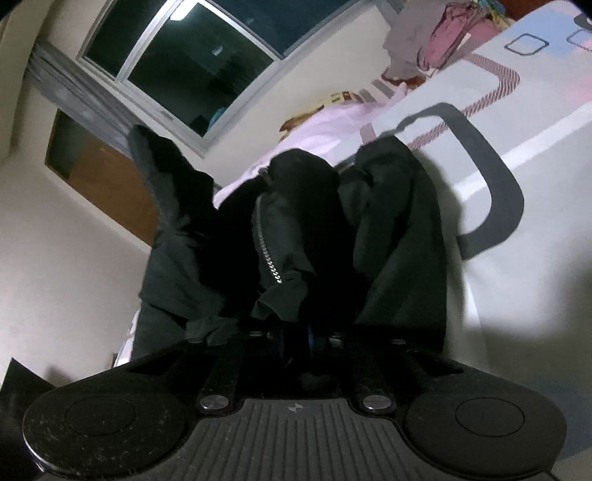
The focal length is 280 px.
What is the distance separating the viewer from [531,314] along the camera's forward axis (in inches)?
5.54

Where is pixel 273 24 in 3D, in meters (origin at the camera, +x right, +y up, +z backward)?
(-0.150, 1.416, -1.238)

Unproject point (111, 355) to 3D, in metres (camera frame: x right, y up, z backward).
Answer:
(-1.508, -0.792, -1.759)

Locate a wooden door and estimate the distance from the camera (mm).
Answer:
(103, 174), 1855 mm

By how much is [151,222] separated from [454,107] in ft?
8.06

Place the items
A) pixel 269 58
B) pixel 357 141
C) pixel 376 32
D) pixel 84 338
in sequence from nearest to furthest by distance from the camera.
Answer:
pixel 357 141, pixel 376 32, pixel 269 58, pixel 84 338

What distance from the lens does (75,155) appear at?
1.71 m

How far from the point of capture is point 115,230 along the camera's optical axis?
2.25 metres

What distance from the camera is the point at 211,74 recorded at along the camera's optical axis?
4.836ft

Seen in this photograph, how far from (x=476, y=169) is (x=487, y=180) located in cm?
2.5

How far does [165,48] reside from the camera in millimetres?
1298

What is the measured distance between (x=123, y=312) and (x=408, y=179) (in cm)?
249.1

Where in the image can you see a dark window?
[177, 70]

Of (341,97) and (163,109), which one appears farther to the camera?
(163,109)

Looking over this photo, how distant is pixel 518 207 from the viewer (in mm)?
184

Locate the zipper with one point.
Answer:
(266, 255)

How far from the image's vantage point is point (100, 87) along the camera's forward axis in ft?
4.39

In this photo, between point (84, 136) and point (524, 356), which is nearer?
point (524, 356)

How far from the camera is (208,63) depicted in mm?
1416

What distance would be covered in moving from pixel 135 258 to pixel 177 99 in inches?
59.92
